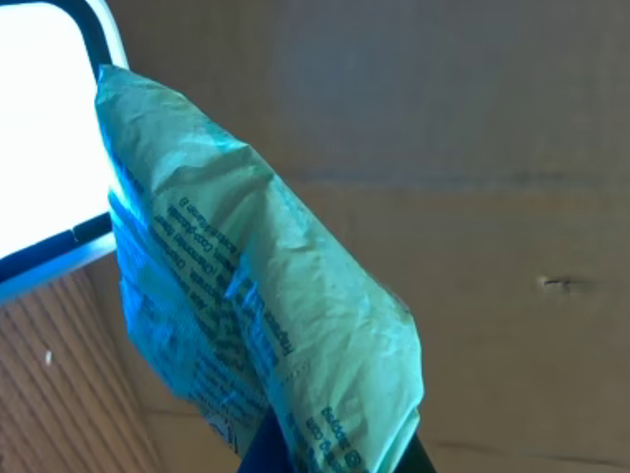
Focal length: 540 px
- closest to cam between the surface at (156, 134) and the surface at (510, 212)?
- The surface at (156, 134).
- closest to cam between the surface at (240, 214) and the surface at (60, 326)?
- The surface at (240, 214).
- closest to cam between the surface at (472, 195) and the surface at (78, 320)?
- The surface at (472, 195).
